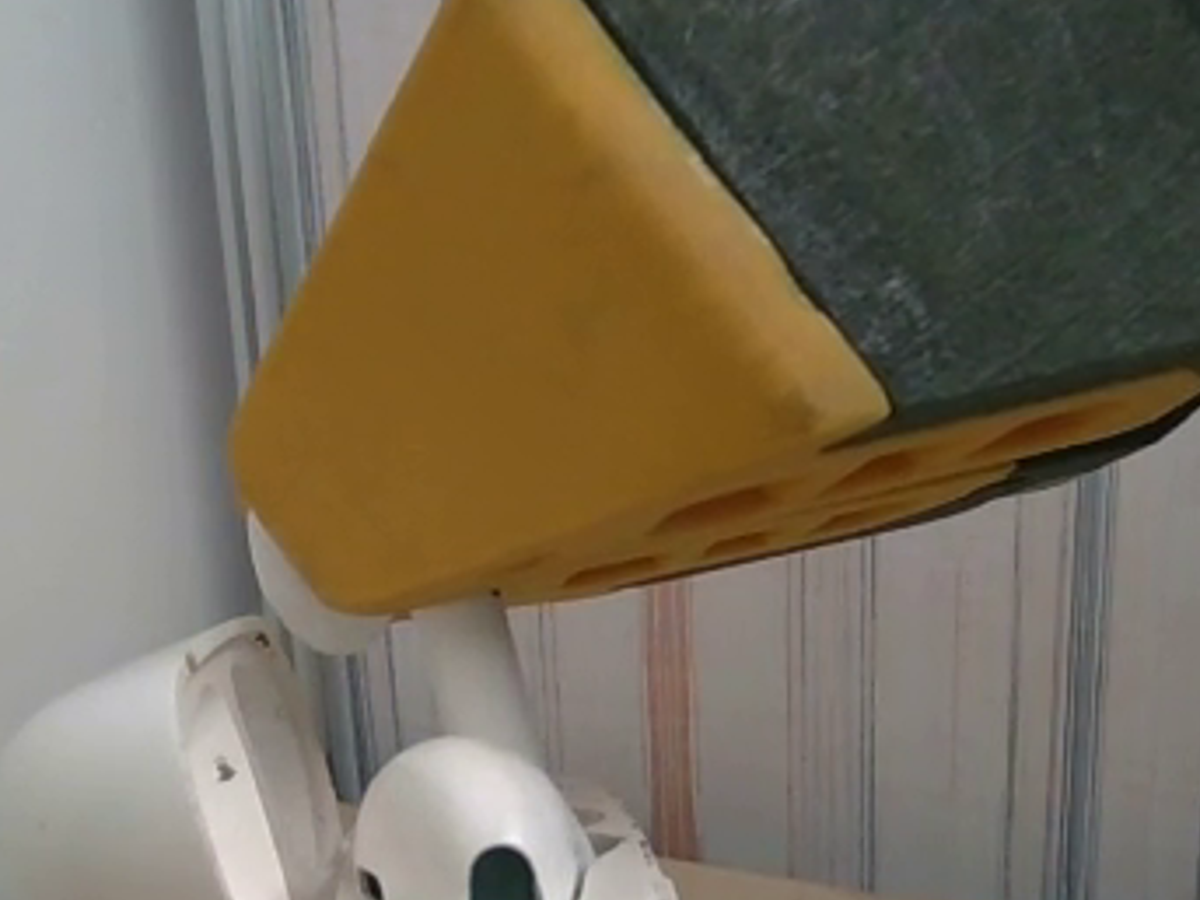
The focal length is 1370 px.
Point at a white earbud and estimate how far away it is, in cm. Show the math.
Location: (470, 838)
Opposite edges: (363, 801), (580, 882)
Size in pixels = √((580 − 363)² + (882 − 801)²) = 232 px
Real size ≈ 1.3 cm
Depth = focal length × real size ÷ size in pixels = 1370 × 1.3 ÷ 232 = 7.7 cm
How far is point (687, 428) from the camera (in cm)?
7.6
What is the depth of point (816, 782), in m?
0.775
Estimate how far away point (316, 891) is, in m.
0.088
